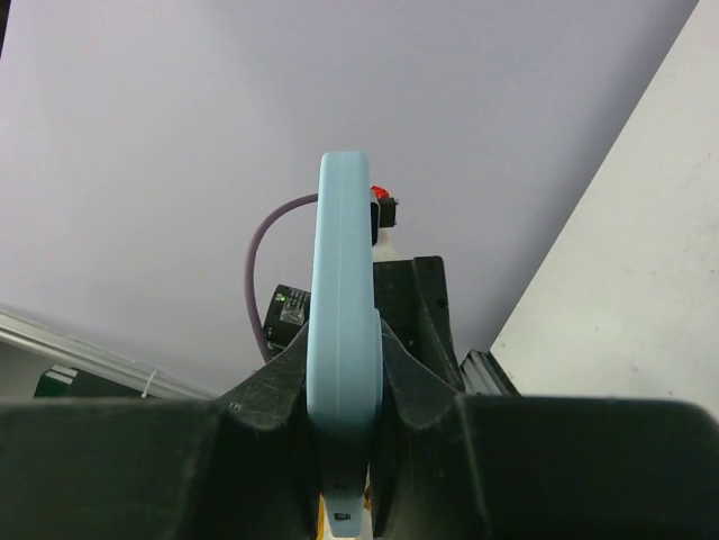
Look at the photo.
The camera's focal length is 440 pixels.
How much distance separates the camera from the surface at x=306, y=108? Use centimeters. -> approx. 71.2 centimeters
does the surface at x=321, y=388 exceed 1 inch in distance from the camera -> yes
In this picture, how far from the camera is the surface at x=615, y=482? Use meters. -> approx. 0.030 meters
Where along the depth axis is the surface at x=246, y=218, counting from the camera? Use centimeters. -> approx. 75.4 centimeters
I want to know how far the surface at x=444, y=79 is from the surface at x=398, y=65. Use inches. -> approx. 3.1 inches
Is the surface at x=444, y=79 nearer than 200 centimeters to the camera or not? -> yes
